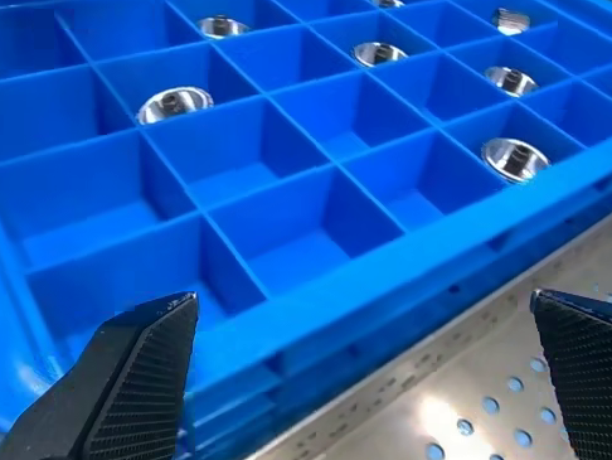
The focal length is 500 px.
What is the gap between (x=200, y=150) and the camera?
0.736 ft

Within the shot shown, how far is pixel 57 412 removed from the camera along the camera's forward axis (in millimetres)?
61

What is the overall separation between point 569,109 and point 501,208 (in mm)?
155

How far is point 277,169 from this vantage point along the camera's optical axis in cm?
23.8

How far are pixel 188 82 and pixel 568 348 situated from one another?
0.725 feet

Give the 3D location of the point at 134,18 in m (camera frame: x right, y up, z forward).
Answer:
(-0.093, 0.114, 0.272)

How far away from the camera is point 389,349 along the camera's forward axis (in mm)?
173

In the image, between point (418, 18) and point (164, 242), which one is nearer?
point (164, 242)

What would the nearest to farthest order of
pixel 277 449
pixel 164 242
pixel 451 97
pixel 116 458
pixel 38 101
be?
pixel 116 458 < pixel 277 449 < pixel 164 242 < pixel 38 101 < pixel 451 97

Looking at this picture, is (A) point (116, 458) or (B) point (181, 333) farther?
(B) point (181, 333)

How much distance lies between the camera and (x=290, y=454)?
5.25 inches

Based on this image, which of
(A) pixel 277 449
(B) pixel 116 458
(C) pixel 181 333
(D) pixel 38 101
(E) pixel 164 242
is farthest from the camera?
(D) pixel 38 101

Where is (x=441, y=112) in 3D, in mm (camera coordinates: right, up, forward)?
(76, 66, 281)

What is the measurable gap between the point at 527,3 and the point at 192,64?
0.751ft

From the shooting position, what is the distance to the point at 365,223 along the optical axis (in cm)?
19.4

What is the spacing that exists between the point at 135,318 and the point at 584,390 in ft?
0.253

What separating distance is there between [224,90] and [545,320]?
7.81 inches

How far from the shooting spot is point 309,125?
253 millimetres

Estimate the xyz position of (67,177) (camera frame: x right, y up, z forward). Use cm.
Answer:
(-9.4, 2.1, 19.8)

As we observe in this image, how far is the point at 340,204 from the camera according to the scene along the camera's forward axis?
0.203 metres

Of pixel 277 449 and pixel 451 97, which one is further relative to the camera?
pixel 451 97

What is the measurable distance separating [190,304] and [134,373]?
2.9cm

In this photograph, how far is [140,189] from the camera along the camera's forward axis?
218 millimetres
